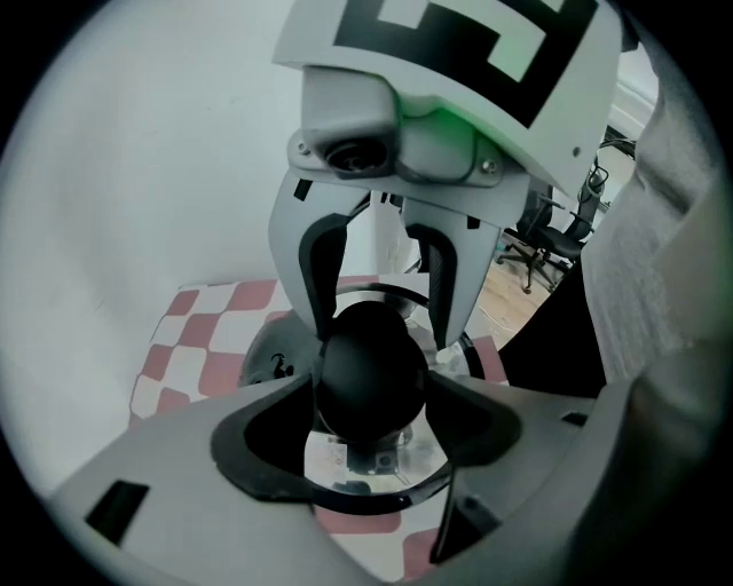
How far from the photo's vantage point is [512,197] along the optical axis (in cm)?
6.6

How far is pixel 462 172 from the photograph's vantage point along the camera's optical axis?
5.8cm

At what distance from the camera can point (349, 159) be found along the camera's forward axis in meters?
0.062

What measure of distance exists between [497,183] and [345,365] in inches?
4.58

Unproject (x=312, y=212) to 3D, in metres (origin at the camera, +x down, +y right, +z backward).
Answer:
(-0.042, -0.032, -0.088)

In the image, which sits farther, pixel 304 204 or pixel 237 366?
pixel 237 366

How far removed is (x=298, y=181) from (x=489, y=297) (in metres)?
1.459

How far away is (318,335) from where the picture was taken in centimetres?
12.8

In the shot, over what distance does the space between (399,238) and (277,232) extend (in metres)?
0.833

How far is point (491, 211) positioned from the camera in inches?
2.85

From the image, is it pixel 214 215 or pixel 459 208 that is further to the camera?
pixel 214 215

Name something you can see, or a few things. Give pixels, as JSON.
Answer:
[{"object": "pressure cooker lid", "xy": [345, 457]}]

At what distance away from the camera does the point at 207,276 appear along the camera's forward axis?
31.4 centimetres

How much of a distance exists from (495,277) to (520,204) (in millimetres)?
1595

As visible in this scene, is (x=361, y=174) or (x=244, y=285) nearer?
(x=361, y=174)

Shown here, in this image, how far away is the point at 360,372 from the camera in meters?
0.081

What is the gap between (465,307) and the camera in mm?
105

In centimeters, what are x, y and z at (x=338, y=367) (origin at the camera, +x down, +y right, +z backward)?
(4.1, -1.6, -8.3)
